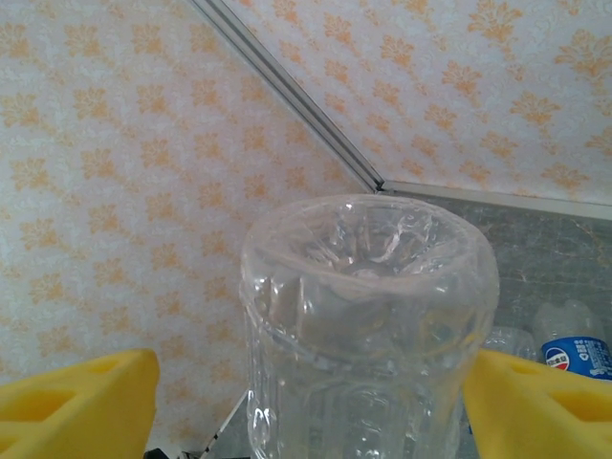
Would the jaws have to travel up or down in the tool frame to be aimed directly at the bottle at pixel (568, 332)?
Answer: down
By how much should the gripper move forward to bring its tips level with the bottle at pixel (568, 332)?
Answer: approximately 225mm
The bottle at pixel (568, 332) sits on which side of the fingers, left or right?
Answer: right
